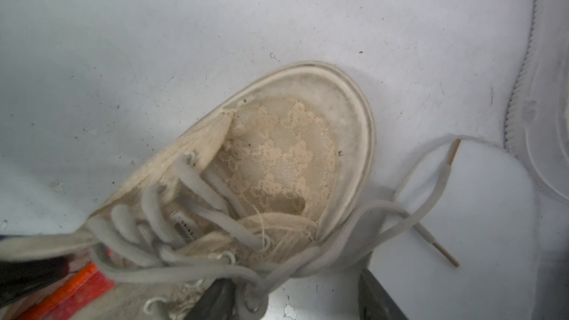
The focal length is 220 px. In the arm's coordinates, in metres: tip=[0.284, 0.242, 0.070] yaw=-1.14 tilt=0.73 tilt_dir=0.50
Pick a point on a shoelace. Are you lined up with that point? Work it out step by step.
Shoelace: pixel (129, 238)
Going straight down, the gripper lands at: (295, 282)
Error right in the image: about -0.065 m
Error up in the image: about 0.018 m
Image right, in the arm's axes = (cos(yaw), sin(yaw)) = (cos(-1.14), sin(-1.14)) = (0.418, -0.909)
Image up, in the arm's axes = (-sin(yaw), cos(yaw)) = (0.909, 0.418)
Move = error right * image right + error up * image up = -0.065 * (0.418, -0.909) + 0.018 * (0.909, 0.418) = (-0.011, 0.067) m
Goal = tip + move = (0.284, 0.242) + (-0.011, 0.067) = (0.273, 0.309) m
Distance to move = sqrt((-0.011)^2 + 0.067^2) = 0.068 m
Lined up (within 0.02 m)? 0.068 >= 0.02, so no
